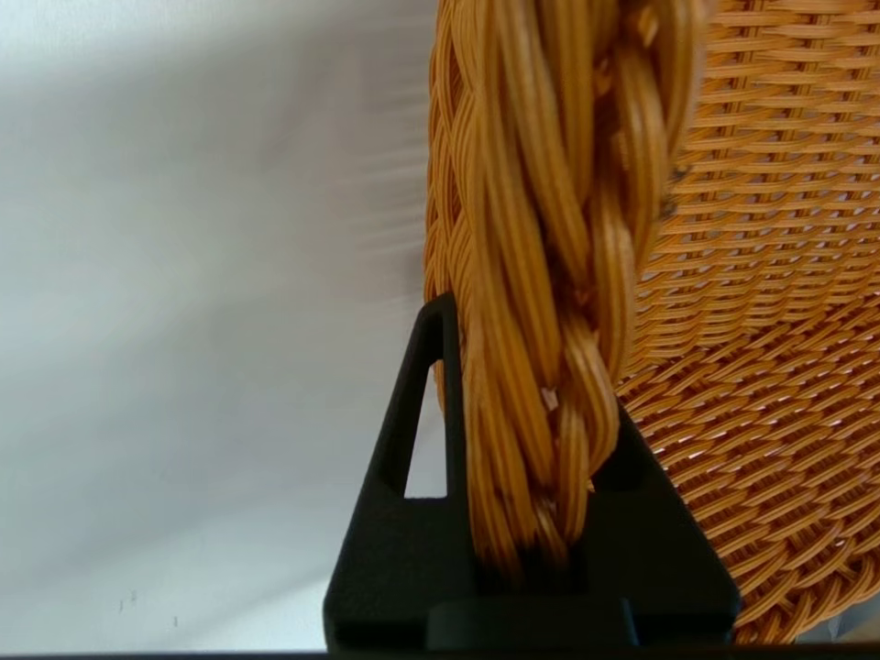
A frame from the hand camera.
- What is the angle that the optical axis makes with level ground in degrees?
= 56
